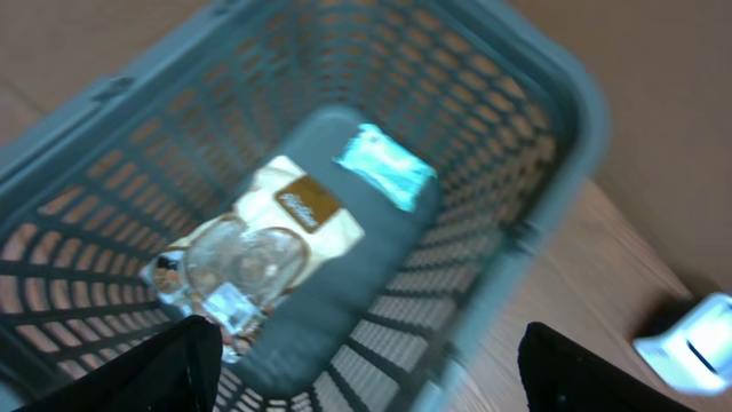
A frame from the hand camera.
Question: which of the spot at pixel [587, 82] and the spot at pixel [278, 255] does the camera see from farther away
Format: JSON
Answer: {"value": "spot at pixel [278, 255]"}

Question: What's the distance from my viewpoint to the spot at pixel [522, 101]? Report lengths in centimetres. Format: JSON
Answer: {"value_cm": 33.1}

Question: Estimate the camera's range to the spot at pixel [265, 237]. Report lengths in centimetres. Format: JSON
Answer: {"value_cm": 45.0}

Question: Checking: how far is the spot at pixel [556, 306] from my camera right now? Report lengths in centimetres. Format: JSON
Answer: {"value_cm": 55.4}

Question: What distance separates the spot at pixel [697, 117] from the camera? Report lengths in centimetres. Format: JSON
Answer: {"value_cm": 47.0}

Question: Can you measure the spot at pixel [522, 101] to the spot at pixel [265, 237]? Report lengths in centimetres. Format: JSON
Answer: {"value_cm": 31.6}

